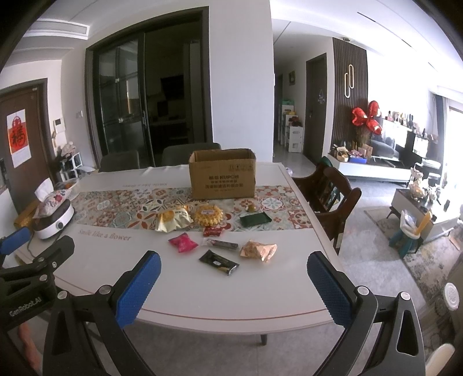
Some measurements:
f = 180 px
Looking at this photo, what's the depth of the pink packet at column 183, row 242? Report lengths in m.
0.438 metres

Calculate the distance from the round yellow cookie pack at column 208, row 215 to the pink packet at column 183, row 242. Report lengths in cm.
12.9 centimetres

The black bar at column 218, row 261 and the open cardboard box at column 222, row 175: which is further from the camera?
the open cardboard box

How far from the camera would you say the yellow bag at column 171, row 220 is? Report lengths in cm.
49.3 centimetres

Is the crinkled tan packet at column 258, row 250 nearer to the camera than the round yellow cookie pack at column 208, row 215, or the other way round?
the crinkled tan packet

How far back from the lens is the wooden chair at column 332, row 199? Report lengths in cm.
73.2 centimetres

